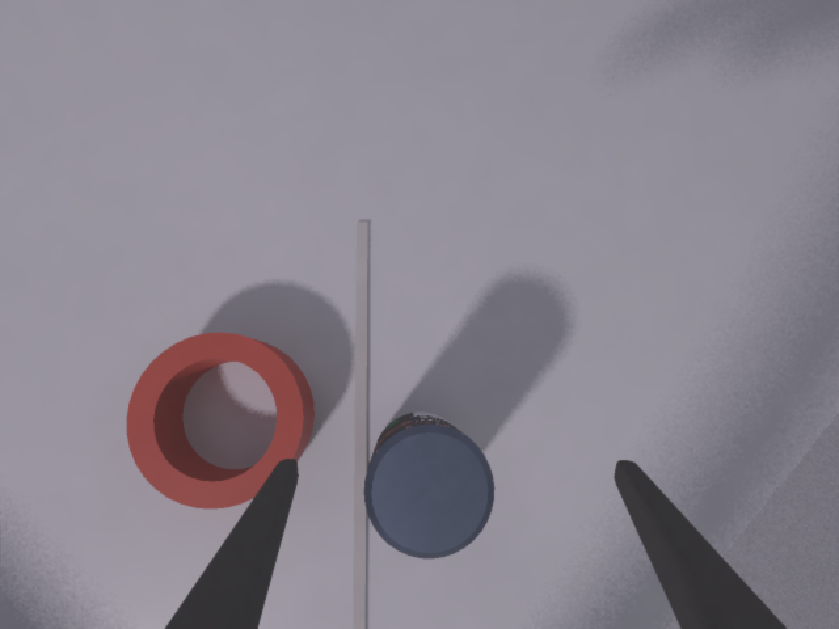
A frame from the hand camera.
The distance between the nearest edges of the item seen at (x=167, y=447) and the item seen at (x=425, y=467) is 4.6 cm.
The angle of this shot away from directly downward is 7 deg.
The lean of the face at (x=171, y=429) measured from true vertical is 0 deg.
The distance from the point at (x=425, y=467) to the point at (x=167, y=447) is 18.2 cm.
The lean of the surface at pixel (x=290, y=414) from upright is 90 deg.
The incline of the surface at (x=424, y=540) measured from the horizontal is 0 deg.
